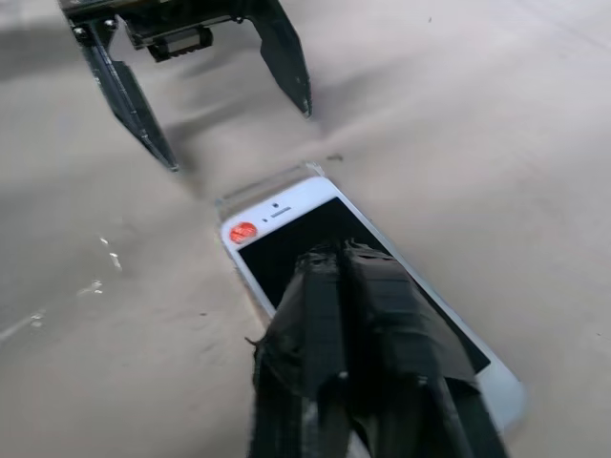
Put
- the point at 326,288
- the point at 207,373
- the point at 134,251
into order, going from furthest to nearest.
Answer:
the point at 134,251, the point at 207,373, the point at 326,288

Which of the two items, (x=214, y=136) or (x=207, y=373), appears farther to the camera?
(x=214, y=136)

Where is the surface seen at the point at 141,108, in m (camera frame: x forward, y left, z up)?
(0.171, 0.072, 0.055)

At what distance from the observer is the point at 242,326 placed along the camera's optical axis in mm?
148

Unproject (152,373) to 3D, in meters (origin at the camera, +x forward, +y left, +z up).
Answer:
(0.139, 0.055, -0.054)

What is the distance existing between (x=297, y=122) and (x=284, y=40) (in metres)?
0.042

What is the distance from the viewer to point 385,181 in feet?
0.611

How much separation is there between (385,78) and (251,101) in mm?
82

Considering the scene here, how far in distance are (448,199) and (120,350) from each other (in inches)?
6.09

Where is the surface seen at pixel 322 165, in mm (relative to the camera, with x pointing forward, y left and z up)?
(195, -11, 33)

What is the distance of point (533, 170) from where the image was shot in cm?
18.3

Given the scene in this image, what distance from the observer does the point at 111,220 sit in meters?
0.180

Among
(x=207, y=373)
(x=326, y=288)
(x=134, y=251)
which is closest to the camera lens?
(x=326, y=288)

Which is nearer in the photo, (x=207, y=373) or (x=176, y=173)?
(x=207, y=373)

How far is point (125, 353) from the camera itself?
0.473 ft

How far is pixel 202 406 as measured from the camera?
0.131 m

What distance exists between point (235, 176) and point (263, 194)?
19mm

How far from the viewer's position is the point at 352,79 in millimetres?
228

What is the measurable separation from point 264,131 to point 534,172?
13.9cm

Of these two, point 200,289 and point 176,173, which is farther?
point 176,173

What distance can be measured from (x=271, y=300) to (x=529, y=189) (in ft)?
0.431

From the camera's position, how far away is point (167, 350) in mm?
144

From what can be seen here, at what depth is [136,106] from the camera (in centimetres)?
17.0
